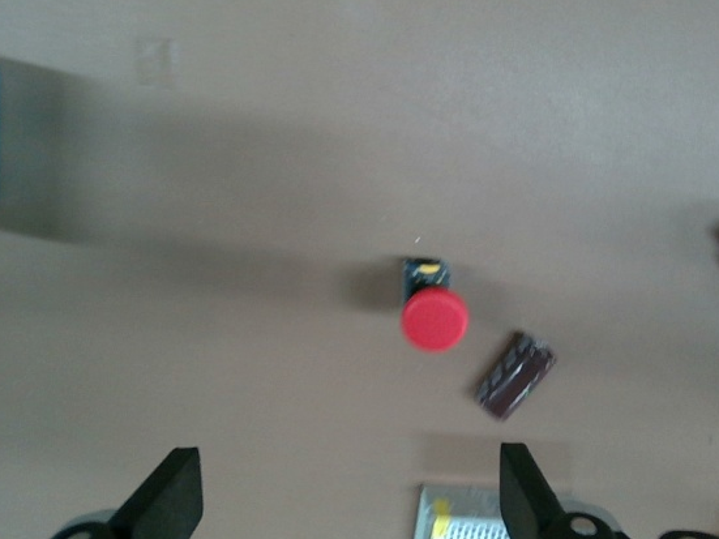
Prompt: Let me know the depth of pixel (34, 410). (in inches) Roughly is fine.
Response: 15 inches

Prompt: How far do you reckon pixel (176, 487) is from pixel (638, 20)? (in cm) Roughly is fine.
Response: 35 centimeters

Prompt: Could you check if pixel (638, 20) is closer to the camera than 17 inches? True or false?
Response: true

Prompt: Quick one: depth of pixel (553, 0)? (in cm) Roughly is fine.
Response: 30 centimeters

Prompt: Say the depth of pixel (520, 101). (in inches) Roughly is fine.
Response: 13 inches

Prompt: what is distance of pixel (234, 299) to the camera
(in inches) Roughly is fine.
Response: 14 inches

